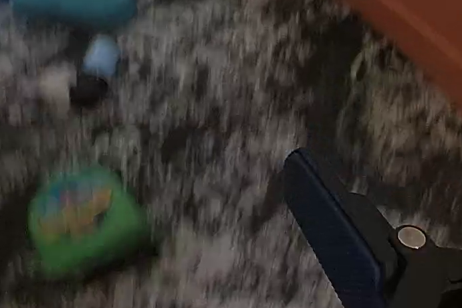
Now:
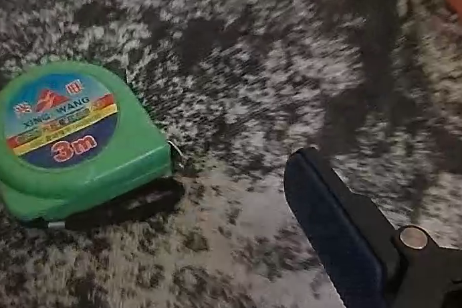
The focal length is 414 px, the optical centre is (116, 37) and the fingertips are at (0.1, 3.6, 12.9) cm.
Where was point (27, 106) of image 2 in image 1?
[54, 202]
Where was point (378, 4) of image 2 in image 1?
[329, 78]
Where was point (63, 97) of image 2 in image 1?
[77, 194]
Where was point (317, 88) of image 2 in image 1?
[265, 164]
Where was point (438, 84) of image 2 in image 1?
[380, 138]
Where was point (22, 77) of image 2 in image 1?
[51, 184]
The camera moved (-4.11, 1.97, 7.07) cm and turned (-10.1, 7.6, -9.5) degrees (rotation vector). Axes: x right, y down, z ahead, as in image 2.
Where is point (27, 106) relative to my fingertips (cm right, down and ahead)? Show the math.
In image 1: (54, 202)
Lens distortion: too large to triangulate
Estimated depth ~ 13.4 cm
Right of the camera = (x - centre x) * depth / focal length = (27 - 116) * 13.4 / 414 = -2.9 cm
Down from the camera = (y - centre y) * depth / focal length = (106 - 37) * 13.4 / 414 = 2.2 cm
Offset = (right, down, depth) - fingertips = (-2.9, 2.2, 13.4) - (0.1, 3.6, 12.9) = (-3.0, -1.4, 0.5) cm
Is that point where the fingertips would close? maybe
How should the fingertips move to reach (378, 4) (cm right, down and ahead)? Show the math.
In image 1: (329, 78)
Lens distortion: too large to triangulate
Estimated depth ~ 20.0 cm
Right of the camera ~ 14.8 cm
Down from the camera ~ -1.9 cm
Offset = (right, down, depth) - fingertips = (14.8, -1.9, 20.0) - (0.1, 3.6, 12.9) = (14.7, -5.5, 7.1) cm
Is that point where the fingertips would close? no
